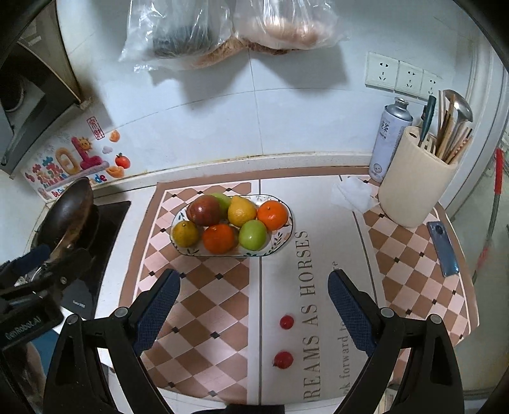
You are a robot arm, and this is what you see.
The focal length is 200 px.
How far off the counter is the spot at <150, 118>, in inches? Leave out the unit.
8.9
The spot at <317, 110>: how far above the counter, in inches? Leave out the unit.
7.0
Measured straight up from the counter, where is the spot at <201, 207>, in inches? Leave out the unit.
3.9
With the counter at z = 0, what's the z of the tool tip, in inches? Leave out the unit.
9.7
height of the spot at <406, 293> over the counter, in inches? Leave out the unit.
0.0
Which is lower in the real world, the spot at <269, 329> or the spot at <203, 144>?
spot at <269, 329>
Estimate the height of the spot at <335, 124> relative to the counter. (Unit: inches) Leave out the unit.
5.4
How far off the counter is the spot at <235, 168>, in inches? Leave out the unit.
0.7
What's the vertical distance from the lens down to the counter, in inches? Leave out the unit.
14.6
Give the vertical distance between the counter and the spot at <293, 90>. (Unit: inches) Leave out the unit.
9.1
